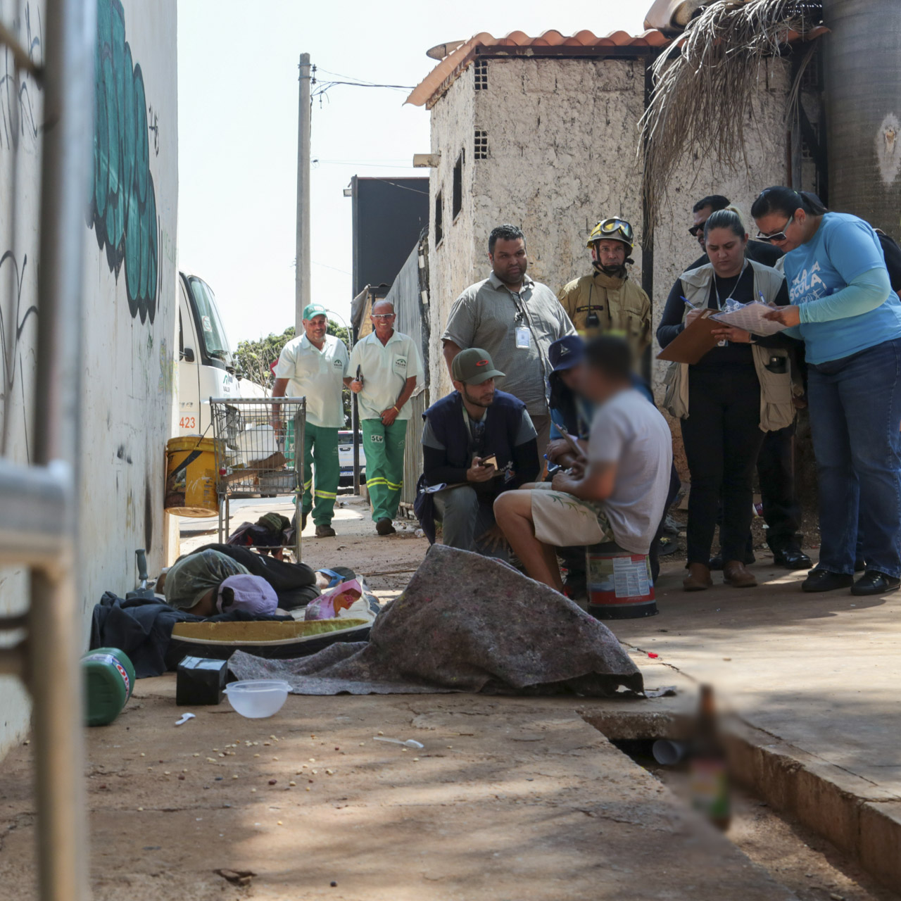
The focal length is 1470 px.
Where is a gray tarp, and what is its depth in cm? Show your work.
Position in the image: (466, 642)
Opposite edges: (231, 658), (608, 633)
Span in pixels = √((608 - 231)² + (658 - 633)²) = 378 px
Actual span ≈ 121.4 cm
Depth = focal length × actual span / span in pixels = 1470 × 121.4 / 378 = 472.1 cm
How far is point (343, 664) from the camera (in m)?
5.015
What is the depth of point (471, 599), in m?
4.745
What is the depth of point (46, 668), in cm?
179.4
